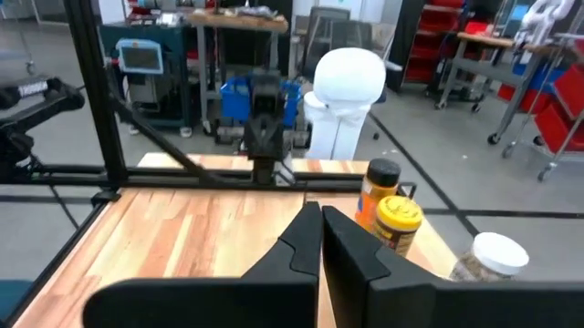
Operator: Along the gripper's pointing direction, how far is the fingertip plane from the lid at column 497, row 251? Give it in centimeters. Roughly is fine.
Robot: 14 cm
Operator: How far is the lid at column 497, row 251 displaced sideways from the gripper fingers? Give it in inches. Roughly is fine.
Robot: Right by 7 in
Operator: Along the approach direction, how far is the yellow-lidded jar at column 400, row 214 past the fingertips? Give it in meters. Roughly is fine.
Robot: 0.19 m
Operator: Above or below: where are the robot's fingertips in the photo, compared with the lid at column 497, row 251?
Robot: Above
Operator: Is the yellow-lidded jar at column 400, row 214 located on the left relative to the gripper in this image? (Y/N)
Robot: N
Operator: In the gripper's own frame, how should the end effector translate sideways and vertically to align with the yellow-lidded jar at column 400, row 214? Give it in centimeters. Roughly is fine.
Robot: Right by 10 cm, then down by 11 cm
